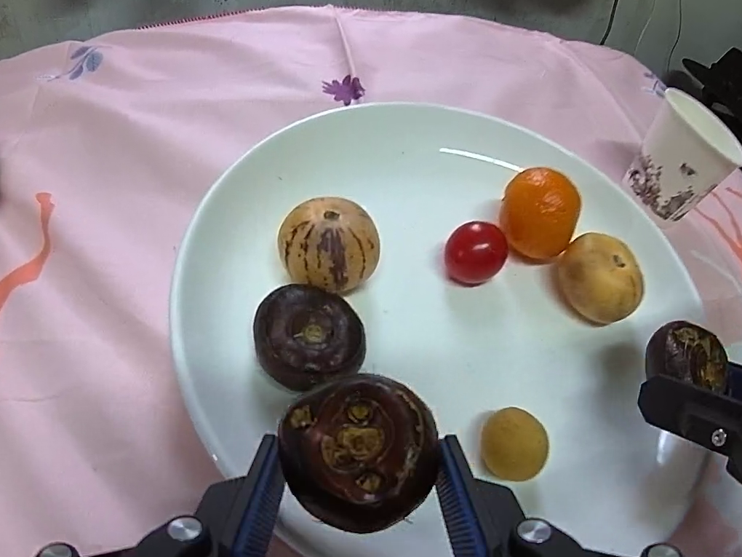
Query: If the arm carries something sideways from the small tan round fruit at <598, 274> to the dark chestnut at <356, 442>, which direction does it move across the picture, left or right?
Options: left | right
Result: left
Query: To put the dark chestnut on the opposite side of the small tan round fruit at <598, 274> in the camera's view, should it be moved right or left?
Options: left | right
Result: right
Query: If you pan a magnifier upward starting at the photo's bottom edge, which of the dark chestnut or the small tan round fruit at <598, 274> does it pass over first?
Options: the small tan round fruit | the dark chestnut
Result: the dark chestnut
